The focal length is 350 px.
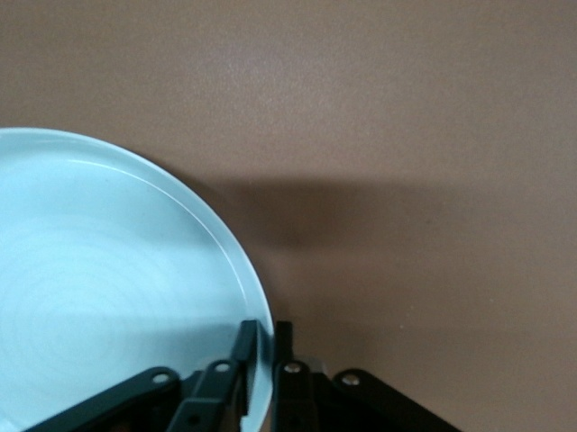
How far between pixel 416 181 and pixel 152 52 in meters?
0.125

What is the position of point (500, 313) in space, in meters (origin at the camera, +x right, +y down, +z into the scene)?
(0.100, 0.046, 0.165)

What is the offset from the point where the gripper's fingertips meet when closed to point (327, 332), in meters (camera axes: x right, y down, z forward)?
(0.028, -0.005, 0.002)

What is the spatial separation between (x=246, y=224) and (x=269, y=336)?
4.9 centimetres

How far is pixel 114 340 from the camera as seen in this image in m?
0.154

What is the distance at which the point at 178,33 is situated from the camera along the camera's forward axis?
5.63 inches

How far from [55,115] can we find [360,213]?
139mm

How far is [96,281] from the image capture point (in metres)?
0.150

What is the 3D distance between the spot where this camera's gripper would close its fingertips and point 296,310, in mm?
21

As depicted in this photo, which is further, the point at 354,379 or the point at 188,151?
the point at 188,151

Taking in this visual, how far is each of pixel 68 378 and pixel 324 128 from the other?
16.1cm

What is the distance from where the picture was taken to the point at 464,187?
15.4 centimetres

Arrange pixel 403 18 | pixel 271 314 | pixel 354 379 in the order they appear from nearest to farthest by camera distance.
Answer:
pixel 354 379, pixel 403 18, pixel 271 314

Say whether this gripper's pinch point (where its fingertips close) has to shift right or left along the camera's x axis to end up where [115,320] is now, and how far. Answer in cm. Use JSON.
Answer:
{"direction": "left", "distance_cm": 6.6}

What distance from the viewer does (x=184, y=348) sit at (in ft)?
0.506

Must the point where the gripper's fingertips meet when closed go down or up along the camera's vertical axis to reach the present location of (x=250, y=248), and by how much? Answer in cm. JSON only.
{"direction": "up", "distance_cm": 4.5}

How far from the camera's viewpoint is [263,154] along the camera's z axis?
0.497 feet

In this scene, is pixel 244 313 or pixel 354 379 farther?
pixel 244 313

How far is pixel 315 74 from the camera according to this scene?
0.146 m

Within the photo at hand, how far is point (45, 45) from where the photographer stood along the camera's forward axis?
0.471 ft

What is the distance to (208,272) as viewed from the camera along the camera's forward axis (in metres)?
0.149

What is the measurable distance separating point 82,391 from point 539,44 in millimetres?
250

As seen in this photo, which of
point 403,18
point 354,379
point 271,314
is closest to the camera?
point 354,379

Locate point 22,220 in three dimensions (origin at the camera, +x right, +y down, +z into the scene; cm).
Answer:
(-11.1, 0.1, 14.3)

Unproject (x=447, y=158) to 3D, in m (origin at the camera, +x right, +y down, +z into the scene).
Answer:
(0.069, -0.026, 0.152)

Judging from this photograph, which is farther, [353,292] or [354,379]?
[353,292]

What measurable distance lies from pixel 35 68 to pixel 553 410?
289 millimetres
